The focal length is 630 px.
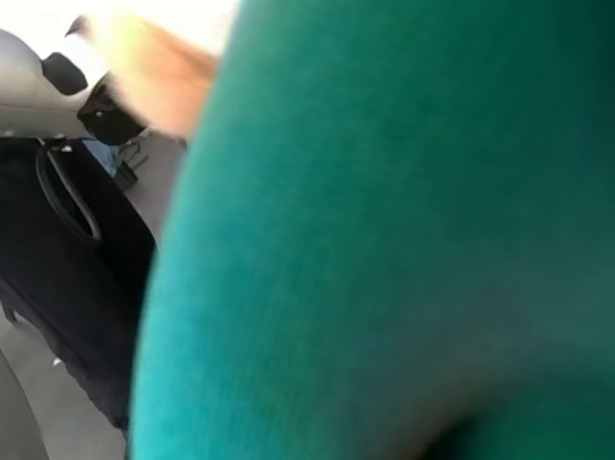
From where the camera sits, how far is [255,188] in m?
0.05

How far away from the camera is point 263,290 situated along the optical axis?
5.1cm

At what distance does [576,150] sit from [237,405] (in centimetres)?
3.5

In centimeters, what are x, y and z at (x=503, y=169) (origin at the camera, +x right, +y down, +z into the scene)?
(1.6, -0.5, 5.3)

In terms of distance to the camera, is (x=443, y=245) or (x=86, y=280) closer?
(x=443, y=245)

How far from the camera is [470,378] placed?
0.06 metres

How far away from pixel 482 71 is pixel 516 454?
0.04m

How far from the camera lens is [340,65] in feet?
0.16

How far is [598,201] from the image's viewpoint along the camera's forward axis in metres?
0.06

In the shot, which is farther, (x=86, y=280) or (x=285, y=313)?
(x=86, y=280)

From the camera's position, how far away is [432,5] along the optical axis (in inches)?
1.85

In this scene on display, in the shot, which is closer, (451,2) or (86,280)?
(451,2)

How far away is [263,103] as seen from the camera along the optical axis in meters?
0.05

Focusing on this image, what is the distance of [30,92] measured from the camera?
34.0 centimetres

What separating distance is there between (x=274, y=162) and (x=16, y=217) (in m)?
0.75

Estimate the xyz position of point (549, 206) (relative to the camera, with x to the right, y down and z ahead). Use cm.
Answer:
(2.0, -0.2, 5.5)

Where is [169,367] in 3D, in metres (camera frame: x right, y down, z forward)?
(-0.012, 0.012, 0.053)

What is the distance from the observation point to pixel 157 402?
0.178ft

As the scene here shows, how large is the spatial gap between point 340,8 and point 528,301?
0.03 m

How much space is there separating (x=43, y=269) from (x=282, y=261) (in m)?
0.78
